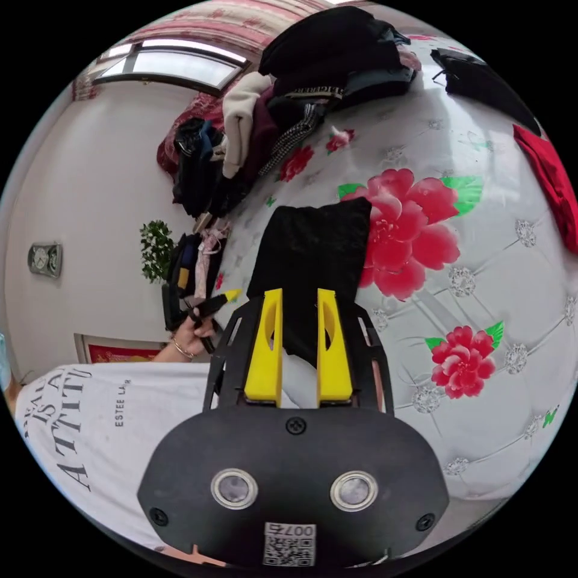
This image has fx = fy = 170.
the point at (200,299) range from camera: 68 centimeters
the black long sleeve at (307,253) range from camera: 30 centimeters
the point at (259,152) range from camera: 40 centimeters
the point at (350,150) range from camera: 26 centimeters
